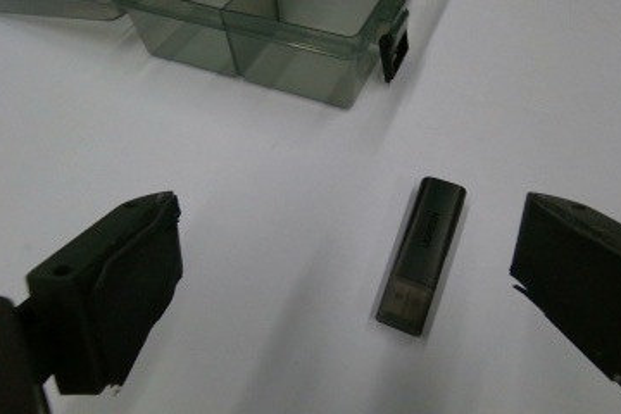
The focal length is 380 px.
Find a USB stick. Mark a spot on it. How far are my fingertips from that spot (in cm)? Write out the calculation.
Where the fingertips would meet: at (354, 213), depth ≈ 11.2 cm
USB stick: at (423, 252), depth ≈ 13.7 cm
Ahead = object depth − fingertip depth = 13.7 − 11.2 = 2.5 cm
Right of the fingertips ≈ 2.8 cm
Down from the fingertips ≈ 1.5 cm
Total distance = √(ahead² + right² + down²) = √(2.5² + 2.8² + 1.5²) = 4.0 cm
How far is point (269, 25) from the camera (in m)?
0.160
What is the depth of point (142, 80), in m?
0.203
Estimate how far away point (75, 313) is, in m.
0.060
